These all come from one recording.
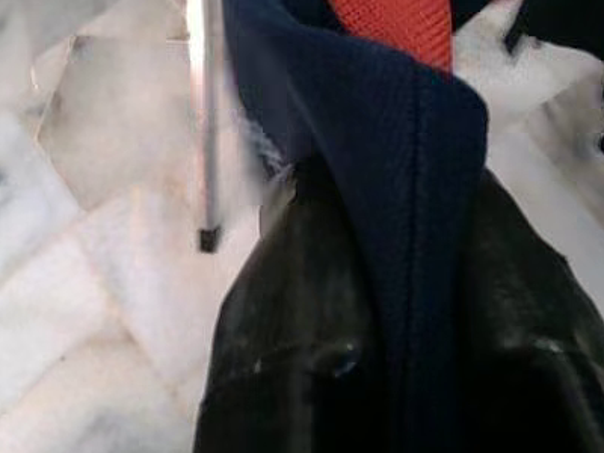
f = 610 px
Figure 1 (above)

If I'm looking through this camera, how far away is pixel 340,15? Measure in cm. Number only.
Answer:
7.9
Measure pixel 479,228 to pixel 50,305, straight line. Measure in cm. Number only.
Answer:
81.9
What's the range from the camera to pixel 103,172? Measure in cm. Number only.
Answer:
87.5
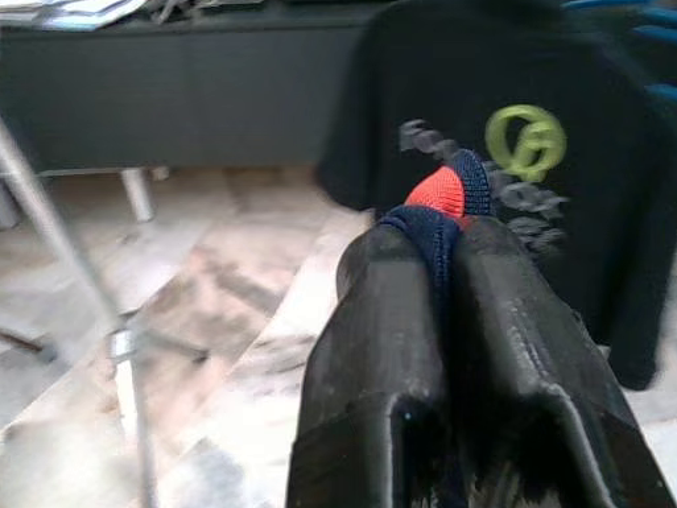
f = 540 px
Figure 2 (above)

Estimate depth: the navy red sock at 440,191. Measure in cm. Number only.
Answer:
9.5
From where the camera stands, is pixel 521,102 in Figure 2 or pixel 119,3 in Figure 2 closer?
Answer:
pixel 521,102 in Figure 2
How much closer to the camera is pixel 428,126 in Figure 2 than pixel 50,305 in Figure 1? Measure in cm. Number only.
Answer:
23.7
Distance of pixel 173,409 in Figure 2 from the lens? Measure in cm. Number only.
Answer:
102.1
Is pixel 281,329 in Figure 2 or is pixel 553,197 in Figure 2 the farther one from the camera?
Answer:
pixel 281,329 in Figure 2
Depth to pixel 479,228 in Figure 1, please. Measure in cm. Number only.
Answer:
6.2
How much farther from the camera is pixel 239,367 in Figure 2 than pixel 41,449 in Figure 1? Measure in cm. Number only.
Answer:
37.9
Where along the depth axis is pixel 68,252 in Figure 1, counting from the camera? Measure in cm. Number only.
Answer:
82.5
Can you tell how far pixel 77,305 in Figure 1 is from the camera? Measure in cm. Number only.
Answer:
79.2
